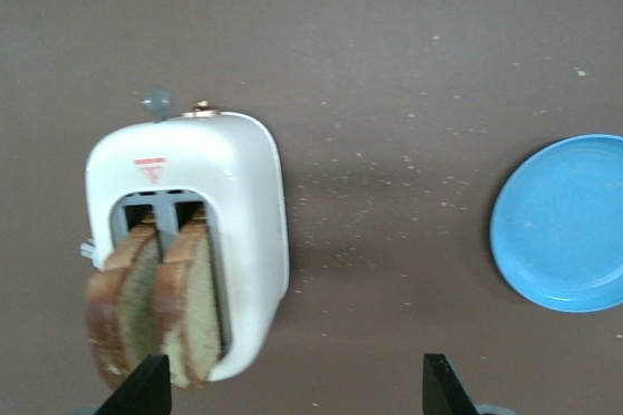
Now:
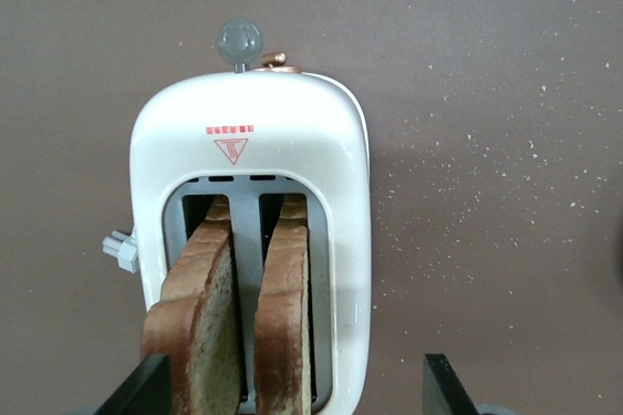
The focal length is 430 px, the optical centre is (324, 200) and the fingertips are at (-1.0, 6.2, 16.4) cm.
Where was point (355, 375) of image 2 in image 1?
[252, 331]
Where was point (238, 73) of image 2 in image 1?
[157, 123]
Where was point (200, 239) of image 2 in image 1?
[133, 234]
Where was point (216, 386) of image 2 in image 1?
[144, 330]
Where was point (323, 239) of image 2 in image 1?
[217, 232]
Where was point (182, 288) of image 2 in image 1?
[115, 263]
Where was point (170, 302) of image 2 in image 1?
[107, 271]
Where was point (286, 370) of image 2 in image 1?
[171, 306]
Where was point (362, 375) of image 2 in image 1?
[260, 332]
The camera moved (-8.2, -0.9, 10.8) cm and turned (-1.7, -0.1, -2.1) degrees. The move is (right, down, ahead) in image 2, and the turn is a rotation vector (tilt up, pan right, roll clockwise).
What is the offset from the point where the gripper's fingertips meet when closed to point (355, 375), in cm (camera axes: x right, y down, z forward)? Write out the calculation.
In image 1: (252, 331)
Lens distortion: small
Corrected for the turn = (252, 331) rotated by (1.7, 0.1, 2.1) degrees = (249, 314)
Shift in x = 249 − 355 = -106 px
Pixels from centre = 249 − 324 = -75 px
Depth = (focal length × move right − pixels from centre × move ahead) / shift = (430 × (-8.2) − (-75) × 10.8) / (-106) = (-3526 − (-810)) / (-106) = -2716 / (-106) = 25.6 cm
Right of the camera = (x − centre x) × depth / focal length = (355 − 324) × 25.6 / 430 = 1.8 cm
Down from the camera = (y − centre y) × depth / focal length = (375 − 200) × 25.6 / 430 = 10.4 cm
From the fingertips = (right, down, depth) − fingertips = (1.8, 10.4, 25.6) − (-1.0, 6.2, 16.4) = (2.8, 4.2, 9.2) cm
Between the fingers? no
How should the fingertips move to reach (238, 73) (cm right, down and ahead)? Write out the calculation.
In image 1: (157, 123)
Lens distortion: small
Corrected for the turn = (157, 123) rotated by (1.7, 0.1, 2.1) degrees = (160, 104)
Shift in x = 160 − 238 = -78 px
Pixels from centre = 160 − 324 = -164 px
Depth = (focal length × move right − pixels from centre × move ahead) / shift = (430 × (-8.2) − (-164) × 10.8) / (-78) = (-3526 − (-1771.2)) / (-78) = -1754.8 / (-78) = 22.5 cm
Right of the camera = (x − centre x) × depth / focal length = (238 − 324) × 22.5 / 430 = -4.5 cm
Down from the camera = (y − centre y) × depth / focal length = (73 − 200) × 22.5 / 430 = -6.6 cm
From the fingertips = (right, down, depth) − fingertips = (-4.5, -6.6, 22.5) − (-1.0, 6.2, 16.4) = (-3.5, -12.8, 6.1) cm
Between the fingers? no
